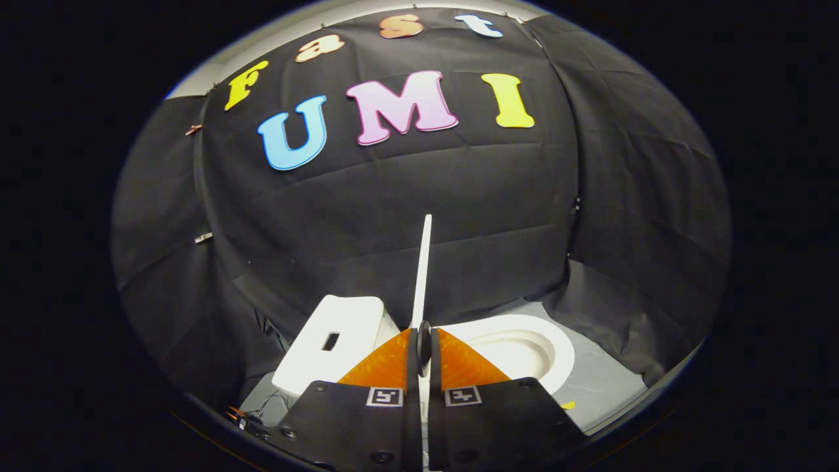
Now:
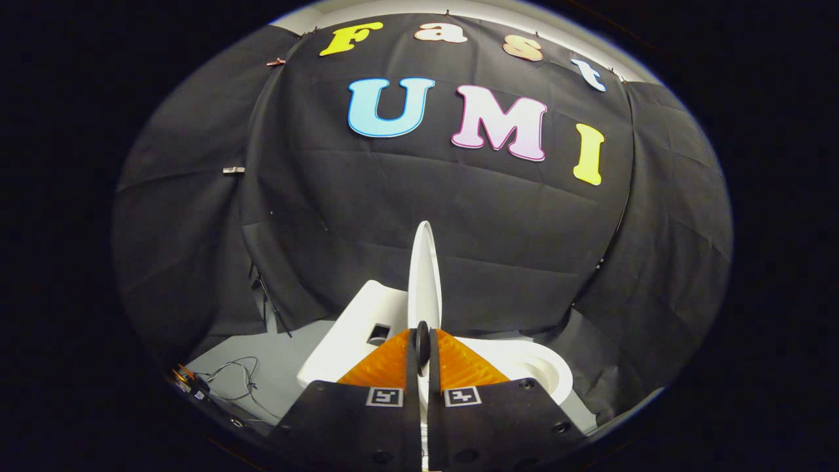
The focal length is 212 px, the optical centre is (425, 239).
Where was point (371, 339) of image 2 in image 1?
[330, 348]
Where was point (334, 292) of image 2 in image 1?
hidden
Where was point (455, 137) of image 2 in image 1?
[361, 139]
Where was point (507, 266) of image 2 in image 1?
[470, 240]
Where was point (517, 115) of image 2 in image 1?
[412, 92]
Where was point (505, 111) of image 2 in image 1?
[398, 94]
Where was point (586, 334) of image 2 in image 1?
[594, 284]
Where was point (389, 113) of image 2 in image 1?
[298, 141]
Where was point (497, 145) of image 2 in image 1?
[403, 129]
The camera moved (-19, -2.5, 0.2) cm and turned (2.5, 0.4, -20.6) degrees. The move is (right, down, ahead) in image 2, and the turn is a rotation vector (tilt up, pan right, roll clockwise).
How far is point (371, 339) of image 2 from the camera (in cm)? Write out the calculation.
In image 1: (330, 348)
Lens distortion: too large to triangulate
Estimated depth ≈ 35.1 cm
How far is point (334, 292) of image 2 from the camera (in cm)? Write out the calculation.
In image 1: hidden, so can't triangulate
Estimated depth ≈ 97.6 cm
